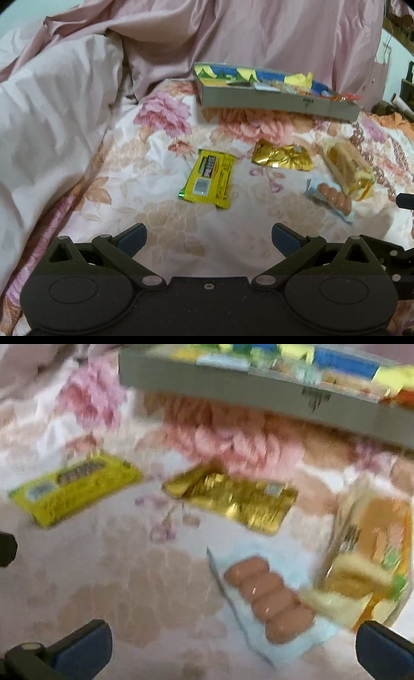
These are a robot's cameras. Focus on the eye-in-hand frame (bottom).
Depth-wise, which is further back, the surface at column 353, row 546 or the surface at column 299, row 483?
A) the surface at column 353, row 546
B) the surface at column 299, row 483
B
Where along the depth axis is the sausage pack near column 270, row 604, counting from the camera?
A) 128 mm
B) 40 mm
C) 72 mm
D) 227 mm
D
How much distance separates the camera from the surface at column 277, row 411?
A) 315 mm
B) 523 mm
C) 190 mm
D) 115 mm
A
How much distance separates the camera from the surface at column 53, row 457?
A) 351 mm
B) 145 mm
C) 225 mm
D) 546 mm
A
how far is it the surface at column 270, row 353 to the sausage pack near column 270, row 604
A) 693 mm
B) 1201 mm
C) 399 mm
C
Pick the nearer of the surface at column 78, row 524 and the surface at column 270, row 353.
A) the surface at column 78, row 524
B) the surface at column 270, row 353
A
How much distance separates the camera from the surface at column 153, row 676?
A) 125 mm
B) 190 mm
B
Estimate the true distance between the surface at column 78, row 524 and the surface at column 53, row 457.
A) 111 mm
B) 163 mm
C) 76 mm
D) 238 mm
A
